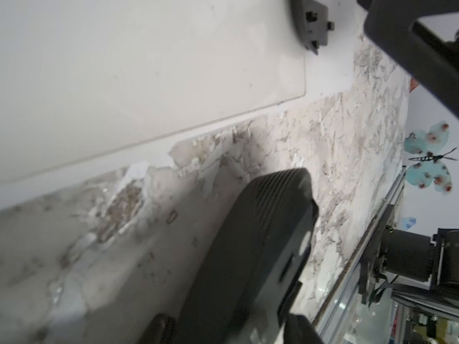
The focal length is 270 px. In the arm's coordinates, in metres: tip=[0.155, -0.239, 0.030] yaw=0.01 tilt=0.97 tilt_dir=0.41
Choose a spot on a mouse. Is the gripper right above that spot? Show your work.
Mouse: pixel (256, 244)
Going straight down, the gripper lands at: (228, 326)
Offset right in the image ≈ 0.002 m
Offset up in the image ≈ 0.029 m
Image right, in the arm's axes = (cos(yaw), sin(yaw)) = (cos(0.01), sin(0.01)) = (1.000, 0.010)
Image up, in the arm's axes = (-sin(yaw), cos(yaw)) = (-0.010, 1.000)
Move = offset right × image right + offset up × image up = 0.002 × (1.000, 0.010) + 0.029 × (-0.010, 1.000) = (0.002, 0.029) m
Target = tip + move = (0.155, -0.239) + (0.002, 0.029) = (0.157, -0.210) m
Length of the move = √(0.002² + 0.029²) = 0.029 m
Lined up (within 0.02 m)? 0.029 ≥ 0.02, so no
